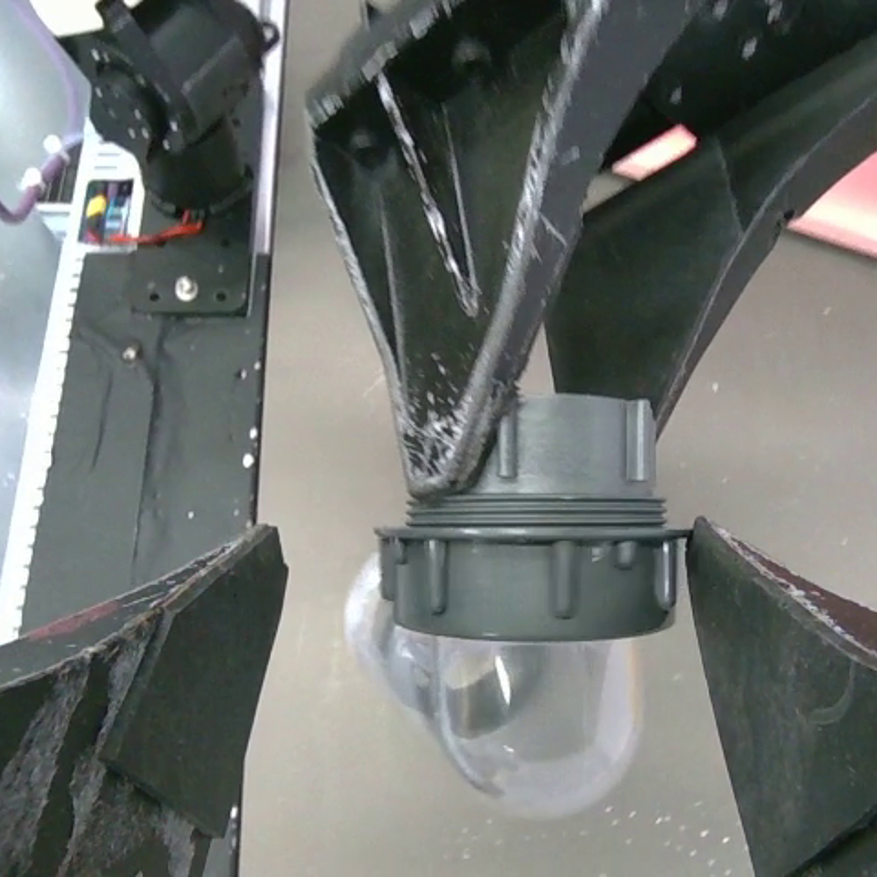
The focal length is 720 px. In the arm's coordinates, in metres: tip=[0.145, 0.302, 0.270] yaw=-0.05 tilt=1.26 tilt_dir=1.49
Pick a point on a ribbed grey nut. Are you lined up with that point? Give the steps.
Ribbed grey nut: at (560, 549)
Where the gripper would land if lowered straight down: (486, 541)
Error right in the picture ≈ 0.010 m
Error up in the picture ≈ -0.007 m
Picture right, in the arm's axes = (cos(yaw), sin(yaw)) = (cos(-0.05), sin(-0.05)) = (0.999, -0.050)
Picture up, in the arm's axes = (-sin(yaw), cos(yaw)) = (0.050, 0.999)
Move = error right × picture right + error up × picture up = 0.010 × (0.999, -0.050) + (-0.007) × (0.050, 0.999) = (0.010, -0.007) m
New position = tip + move = (0.145, 0.302) + (0.010, -0.007) = (0.155, 0.295) m
Length of the move = √(0.010² + (-0.007)²) = 0.012 m
Lined up (within 0.02 m)? 0.012 < 0.02, so yes
